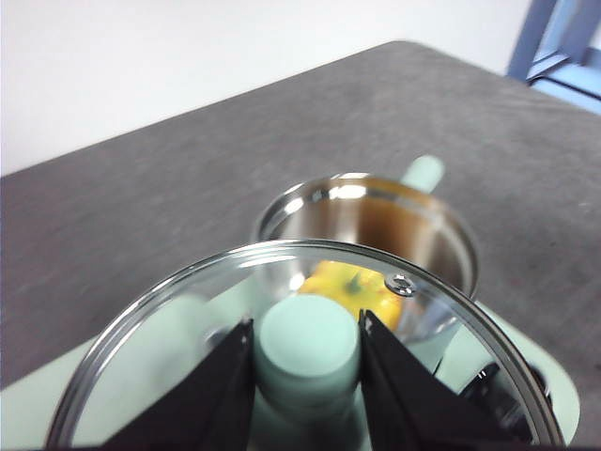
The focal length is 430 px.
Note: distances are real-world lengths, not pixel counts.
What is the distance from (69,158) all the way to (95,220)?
0.14m

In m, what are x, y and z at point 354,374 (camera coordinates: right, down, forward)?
(0.011, 0.036, 0.102)

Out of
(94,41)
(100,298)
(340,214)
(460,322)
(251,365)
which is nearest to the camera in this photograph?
(251,365)

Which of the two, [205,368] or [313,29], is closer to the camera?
[205,368]

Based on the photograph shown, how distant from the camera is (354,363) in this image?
0.10 m

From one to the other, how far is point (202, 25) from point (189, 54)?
45 mm

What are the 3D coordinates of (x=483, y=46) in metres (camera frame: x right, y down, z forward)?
(0.512, -0.524, 1.251)

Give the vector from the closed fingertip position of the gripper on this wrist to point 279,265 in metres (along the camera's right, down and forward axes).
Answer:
(-0.012, -0.011, 0.042)

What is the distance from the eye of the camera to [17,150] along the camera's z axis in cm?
55.2

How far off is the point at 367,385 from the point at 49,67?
23.11 inches

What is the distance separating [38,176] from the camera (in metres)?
0.56

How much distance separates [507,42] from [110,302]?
1398 mm

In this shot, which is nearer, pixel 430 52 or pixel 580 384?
pixel 580 384

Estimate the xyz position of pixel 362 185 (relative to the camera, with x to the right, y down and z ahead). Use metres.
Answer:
(0.046, -0.034, 0.355)

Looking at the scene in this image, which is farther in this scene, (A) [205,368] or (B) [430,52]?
(B) [430,52]

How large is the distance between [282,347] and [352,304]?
8.1 cm

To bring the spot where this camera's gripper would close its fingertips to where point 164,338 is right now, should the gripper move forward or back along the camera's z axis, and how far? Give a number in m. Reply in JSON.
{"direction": "forward", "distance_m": 0.023}

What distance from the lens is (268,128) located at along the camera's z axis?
67.2cm

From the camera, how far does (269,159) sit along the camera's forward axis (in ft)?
2.01

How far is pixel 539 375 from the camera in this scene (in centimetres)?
32.4

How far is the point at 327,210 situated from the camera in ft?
1.18

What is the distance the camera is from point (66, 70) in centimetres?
54.0

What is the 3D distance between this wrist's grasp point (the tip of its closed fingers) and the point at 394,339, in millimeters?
39

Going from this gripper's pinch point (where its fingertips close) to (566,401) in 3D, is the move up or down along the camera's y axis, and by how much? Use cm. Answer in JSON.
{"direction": "down", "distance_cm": 10.0}

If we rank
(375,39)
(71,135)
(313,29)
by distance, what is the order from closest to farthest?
(71,135) < (313,29) < (375,39)

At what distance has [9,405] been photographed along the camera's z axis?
257 mm

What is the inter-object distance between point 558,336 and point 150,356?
1.333 feet
